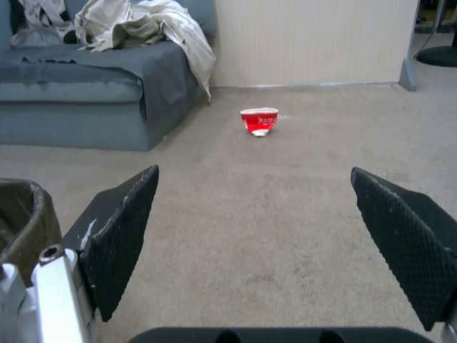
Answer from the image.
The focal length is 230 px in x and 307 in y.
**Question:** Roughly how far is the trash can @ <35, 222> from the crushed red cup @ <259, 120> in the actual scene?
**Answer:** 82.8 centimeters

